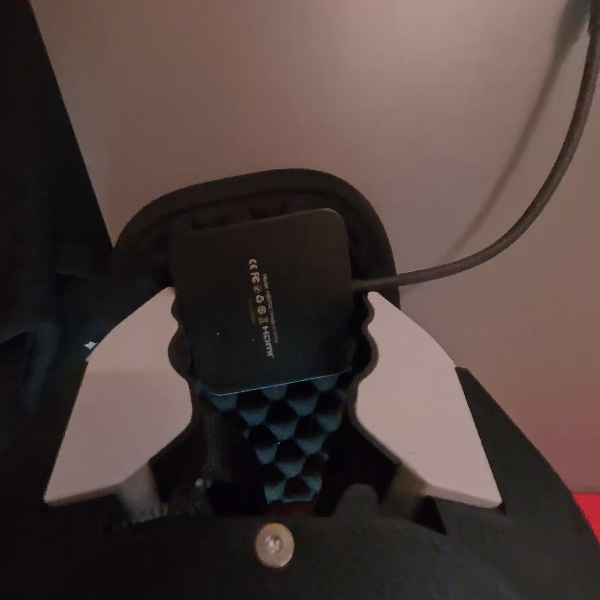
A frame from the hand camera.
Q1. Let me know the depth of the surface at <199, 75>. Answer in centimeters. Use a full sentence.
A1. Measured from the camera, the surface at <199, 75> is 13.6 centimeters away.

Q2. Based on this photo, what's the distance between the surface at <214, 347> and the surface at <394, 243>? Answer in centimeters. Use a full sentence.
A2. The direct distance between the surface at <214, 347> and the surface at <394, 243> works out to 9.7 centimeters.

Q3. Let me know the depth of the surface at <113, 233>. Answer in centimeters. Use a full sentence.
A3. From the viewpoint of this photo, the surface at <113, 233> is 14.5 centimeters away.

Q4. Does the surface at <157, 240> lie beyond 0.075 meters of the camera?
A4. Yes

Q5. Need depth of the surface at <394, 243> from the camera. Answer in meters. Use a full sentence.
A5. From the lens, the surface at <394, 243> is about 0.163 meters away.

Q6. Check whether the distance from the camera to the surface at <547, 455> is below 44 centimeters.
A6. Yes

